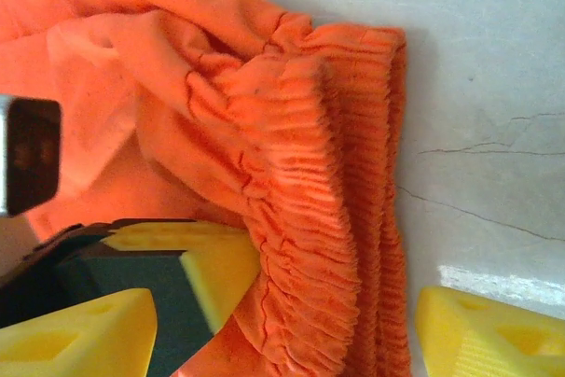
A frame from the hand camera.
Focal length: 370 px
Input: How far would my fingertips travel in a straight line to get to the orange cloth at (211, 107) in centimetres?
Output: About 7.1 cm.
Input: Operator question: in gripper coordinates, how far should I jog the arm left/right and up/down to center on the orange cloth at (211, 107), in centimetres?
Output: 2.5 cm to the left, 3.5 cm up.
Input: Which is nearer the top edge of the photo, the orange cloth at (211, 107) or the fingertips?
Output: The orange cloth at (211, 107).
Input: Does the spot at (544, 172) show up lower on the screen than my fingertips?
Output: No.
